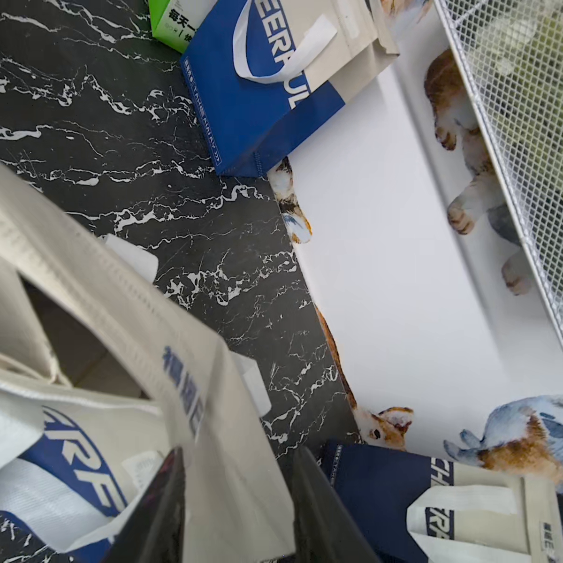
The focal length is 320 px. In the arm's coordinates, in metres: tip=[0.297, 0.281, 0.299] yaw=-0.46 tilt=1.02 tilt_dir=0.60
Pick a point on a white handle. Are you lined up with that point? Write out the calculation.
White handle: pixel (318, 36)
Going straight down, the gripper lands at: (56, 432)
Error right in the picture ≈ 0.148 m
Error up in the picture ≈ 0.393 m
Picture right, in the arm's axes = (cos(yaw), sin(yaw)) = (cos(-0.46), sin(-0.46)) = (0.896, -0.444)
Picture up, in the arm's axes = (-sin(yaw), cos(yaw)) = (0.444, 0.896)
Move = error right × picture right + error up × picture up = 0.148 × (0.896, -0.444) + 0.393 × (0.444, 0.896) = (0.307, 0.286) m
Target = tip + move = (0.297, 0.281) + (0.307, 0.286) = (0.604, 0.567) m
Length of the move = √(0.307² + 0.286²) = 0.420 m
Lined up (within 0.02 m)? 0.420 ≥ 0.02, so no
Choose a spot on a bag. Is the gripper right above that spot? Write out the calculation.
Bag: pixel (271, 79)
Going straight down, the gripper lands at: (56, 432)
Error right in the picture ≈ 0.137 m
Error up in the picture ≈ 0.389 m
Picture right, in the arm's axes = (cos(yaw), sin(yaw)) = (cos(-0.46), sin(-0.46)) = (0.896, -0.444)
Picture up, in the arm's axes = (-sin(yaw), cos(yaw)) = (0.444, 0.896)
Move = error right × picture right + error up × picture up = 0.137 × (0.896, -0.444) + 0.389 × (0.444, 0.896) = (0.295, 0.288) m
Target = tip + move = (0.297, 0.281) + (0.295, 0.288) = (0.592, 0.569) m
Length of the move = √(0.295² + 0.288²) = 0.412 m
Lined up (within 0.02 m)? 0.412 ≥ 0.02, so no
